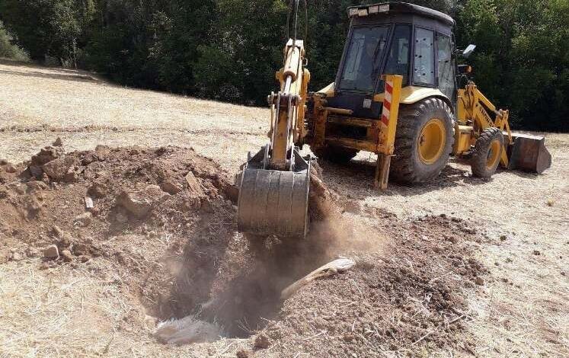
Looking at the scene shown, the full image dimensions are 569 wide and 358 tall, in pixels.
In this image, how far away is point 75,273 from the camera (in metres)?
3.74

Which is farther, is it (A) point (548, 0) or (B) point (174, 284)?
(A) point (548, 0)

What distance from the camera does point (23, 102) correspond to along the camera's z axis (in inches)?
420

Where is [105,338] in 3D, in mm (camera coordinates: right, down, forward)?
(-1196, 1066, 3092)

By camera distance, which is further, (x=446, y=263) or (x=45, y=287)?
(x=446, y=263)

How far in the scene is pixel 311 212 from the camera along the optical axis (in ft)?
13.9

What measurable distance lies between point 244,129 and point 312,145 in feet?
12.3

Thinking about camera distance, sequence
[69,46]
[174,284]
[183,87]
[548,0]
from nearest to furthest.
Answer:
1. [174,284]
2. [548,0]
3. [183,87]
4. [69,46]

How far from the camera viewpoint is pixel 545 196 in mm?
7453

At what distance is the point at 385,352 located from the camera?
119 inches

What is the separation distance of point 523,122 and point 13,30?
109ft

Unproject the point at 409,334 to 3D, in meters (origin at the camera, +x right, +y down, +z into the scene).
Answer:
(0.86, 1.07, 3.19)

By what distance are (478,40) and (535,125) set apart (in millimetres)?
4238

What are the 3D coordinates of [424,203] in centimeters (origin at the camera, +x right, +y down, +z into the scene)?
(192, 34, 634)

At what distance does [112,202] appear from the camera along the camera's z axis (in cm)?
457

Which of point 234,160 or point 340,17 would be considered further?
point 340,17

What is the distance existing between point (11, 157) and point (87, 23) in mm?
28577

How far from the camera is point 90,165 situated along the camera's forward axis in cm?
500

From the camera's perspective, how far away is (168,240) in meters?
4.25

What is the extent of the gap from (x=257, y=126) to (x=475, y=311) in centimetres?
878

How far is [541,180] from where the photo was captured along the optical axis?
868 cm

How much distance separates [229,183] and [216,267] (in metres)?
1.09

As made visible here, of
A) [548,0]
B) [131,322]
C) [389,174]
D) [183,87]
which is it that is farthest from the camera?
[183,87]
